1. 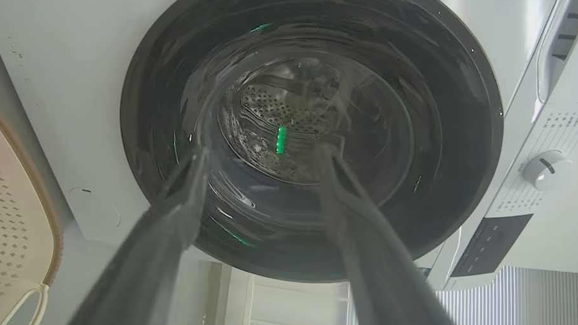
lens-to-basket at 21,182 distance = 38.7cm
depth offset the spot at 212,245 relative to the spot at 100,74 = 11.6cm
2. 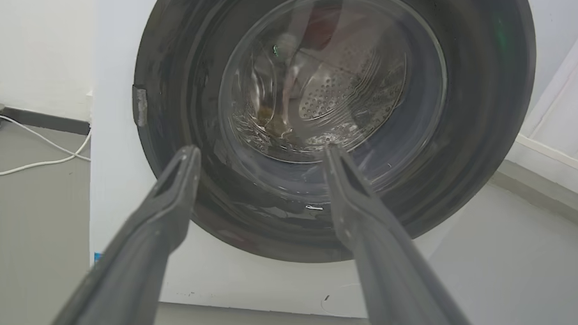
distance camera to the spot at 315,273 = 62.6cm
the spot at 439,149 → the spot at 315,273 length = 32.7cm
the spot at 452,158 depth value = 46.9cm
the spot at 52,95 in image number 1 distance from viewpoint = 46.4cm
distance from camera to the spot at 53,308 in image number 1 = 59.8cm
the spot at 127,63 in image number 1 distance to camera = 41.4cm
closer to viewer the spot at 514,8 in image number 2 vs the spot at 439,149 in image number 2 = the spot at 514,8 in image number 2
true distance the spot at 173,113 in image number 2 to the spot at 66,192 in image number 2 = 64.3cm
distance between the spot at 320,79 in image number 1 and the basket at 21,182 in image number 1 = 42.0cm
